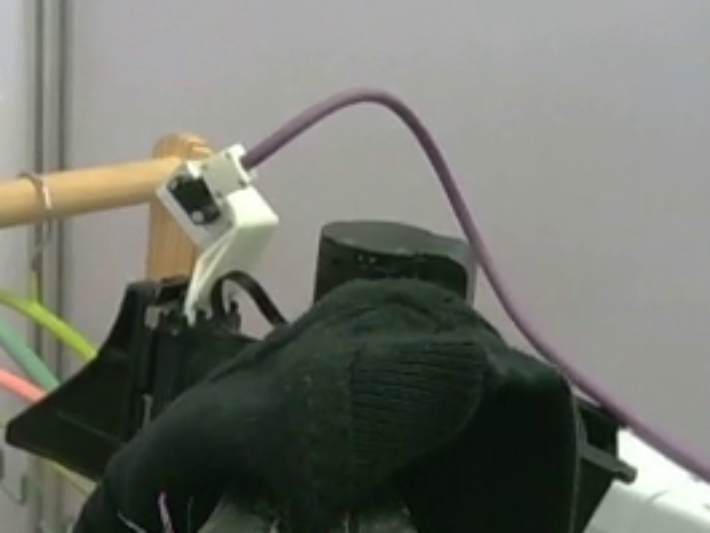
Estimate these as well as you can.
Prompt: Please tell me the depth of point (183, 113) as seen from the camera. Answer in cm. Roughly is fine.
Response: 94

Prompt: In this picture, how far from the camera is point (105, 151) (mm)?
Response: 981

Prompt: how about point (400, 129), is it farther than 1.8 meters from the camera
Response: Nope.

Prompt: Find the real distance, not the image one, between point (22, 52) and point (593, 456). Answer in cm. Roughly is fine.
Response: 71

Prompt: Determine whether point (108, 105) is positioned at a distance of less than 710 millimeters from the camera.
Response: Nope.

